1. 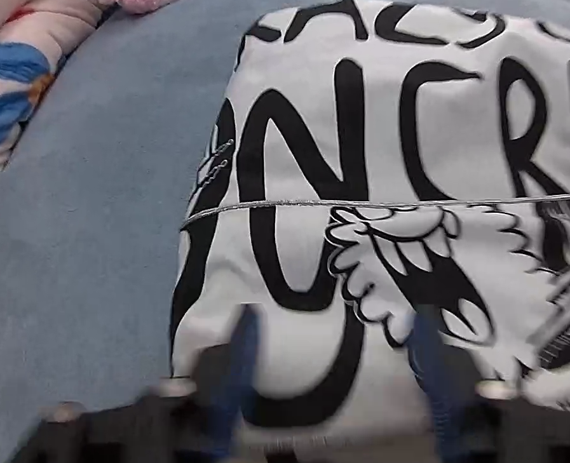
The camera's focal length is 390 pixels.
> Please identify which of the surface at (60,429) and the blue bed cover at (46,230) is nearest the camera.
surface at (60,429)
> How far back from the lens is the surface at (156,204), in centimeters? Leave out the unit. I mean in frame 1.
21.6
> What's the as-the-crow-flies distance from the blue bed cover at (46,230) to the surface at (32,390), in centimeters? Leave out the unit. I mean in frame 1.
10.9
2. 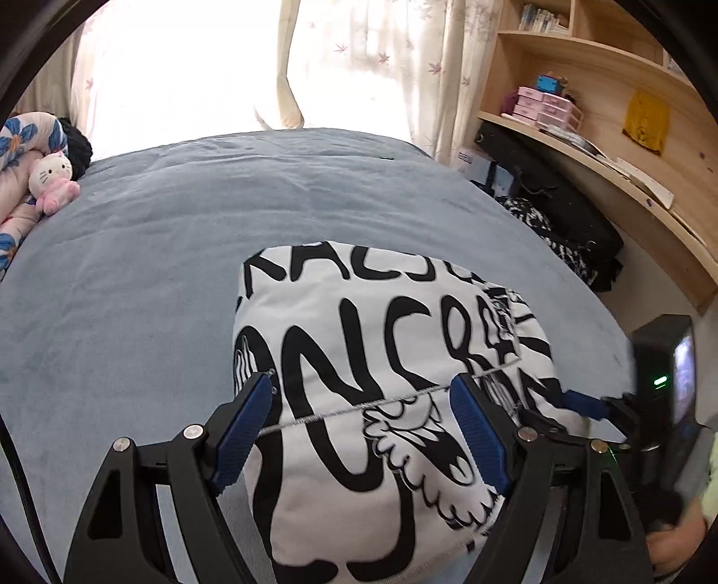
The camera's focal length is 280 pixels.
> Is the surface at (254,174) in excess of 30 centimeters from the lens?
yes
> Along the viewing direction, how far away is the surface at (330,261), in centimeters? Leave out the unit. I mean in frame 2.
23.4
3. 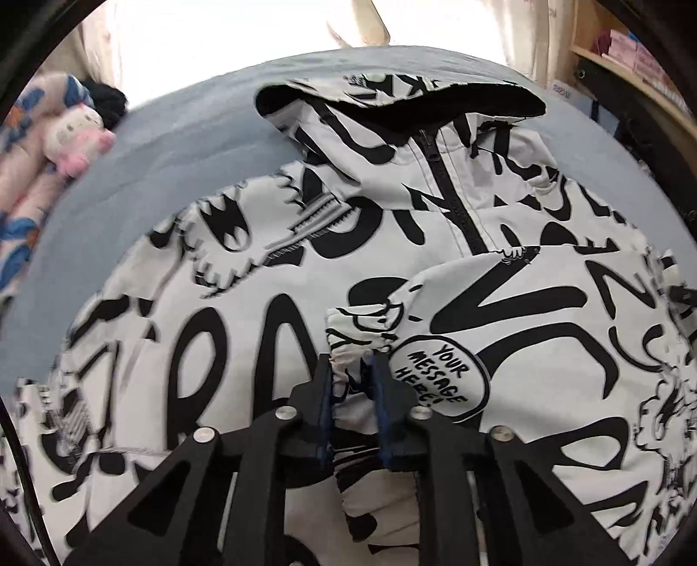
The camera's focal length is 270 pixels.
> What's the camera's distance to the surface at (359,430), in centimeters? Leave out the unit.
10.4
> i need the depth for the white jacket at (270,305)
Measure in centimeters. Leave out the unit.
14.1
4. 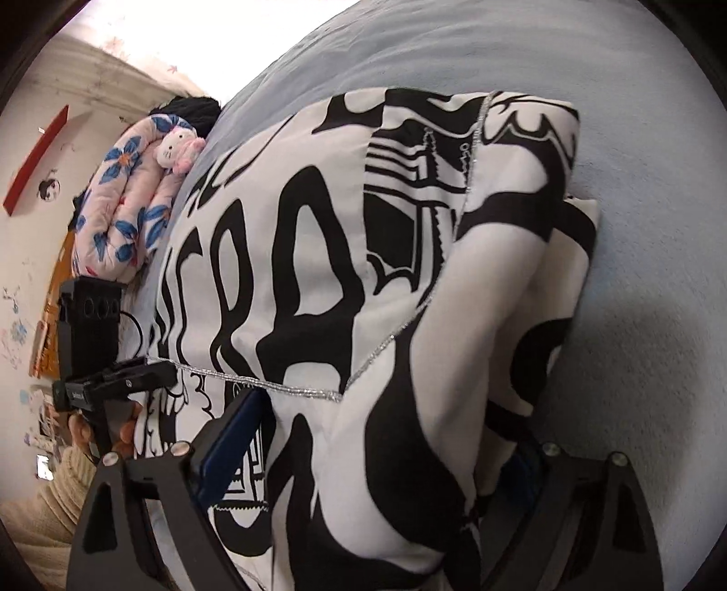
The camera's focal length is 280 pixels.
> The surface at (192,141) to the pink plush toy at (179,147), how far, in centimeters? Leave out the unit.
5.3
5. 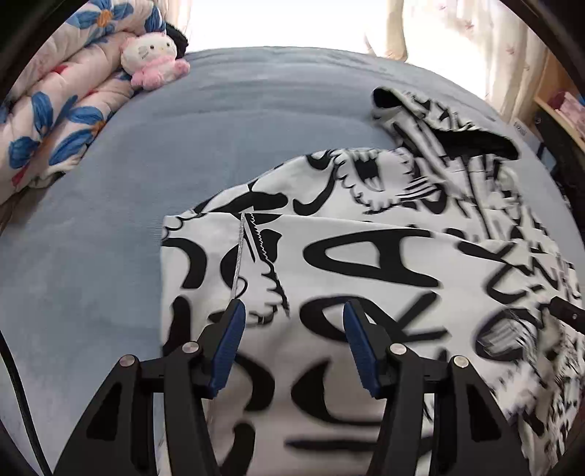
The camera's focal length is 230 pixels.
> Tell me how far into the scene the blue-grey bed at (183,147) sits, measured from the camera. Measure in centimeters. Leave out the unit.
24.5
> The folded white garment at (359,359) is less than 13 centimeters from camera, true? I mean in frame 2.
no
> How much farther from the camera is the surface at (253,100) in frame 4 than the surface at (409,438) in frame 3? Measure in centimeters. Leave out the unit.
42.3
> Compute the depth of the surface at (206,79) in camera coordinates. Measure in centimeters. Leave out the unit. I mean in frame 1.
29.7
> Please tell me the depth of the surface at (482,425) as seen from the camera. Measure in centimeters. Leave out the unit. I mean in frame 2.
7.8
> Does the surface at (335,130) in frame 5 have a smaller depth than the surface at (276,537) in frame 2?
no
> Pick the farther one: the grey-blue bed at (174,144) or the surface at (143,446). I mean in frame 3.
grey-blue bed at (174,144)
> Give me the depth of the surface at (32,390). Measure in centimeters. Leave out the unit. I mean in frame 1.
15.1
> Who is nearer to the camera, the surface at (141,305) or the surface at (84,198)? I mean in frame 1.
surface at (141,305)
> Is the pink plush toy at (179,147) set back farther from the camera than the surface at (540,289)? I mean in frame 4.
yes
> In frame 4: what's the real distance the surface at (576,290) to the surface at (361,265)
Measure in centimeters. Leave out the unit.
7.0
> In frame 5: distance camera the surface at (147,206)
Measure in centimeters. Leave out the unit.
19.6
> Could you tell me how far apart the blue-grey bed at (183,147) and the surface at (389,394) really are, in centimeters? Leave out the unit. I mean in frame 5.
31.2
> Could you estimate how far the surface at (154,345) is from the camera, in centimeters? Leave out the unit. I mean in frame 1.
16.4
